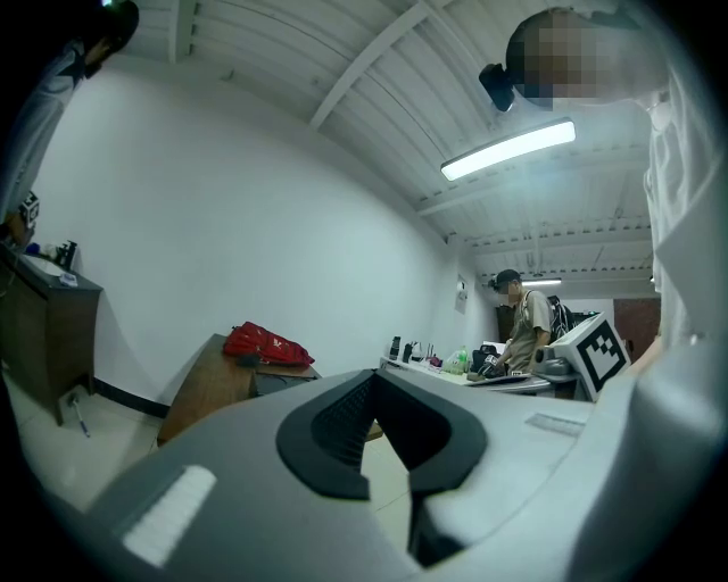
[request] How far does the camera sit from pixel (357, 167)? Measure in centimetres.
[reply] I'd say 166.7 centimetres.
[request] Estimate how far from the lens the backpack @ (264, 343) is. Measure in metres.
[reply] 0.861 metres or so.
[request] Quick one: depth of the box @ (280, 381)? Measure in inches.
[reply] Roughly 19.9 inches.
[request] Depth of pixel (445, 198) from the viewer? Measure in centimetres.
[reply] 203.0 centimetres, roughly.
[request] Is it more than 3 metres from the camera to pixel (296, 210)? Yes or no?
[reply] No.
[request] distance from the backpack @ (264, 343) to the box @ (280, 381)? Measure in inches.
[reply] Best guess: 17.9 inches.
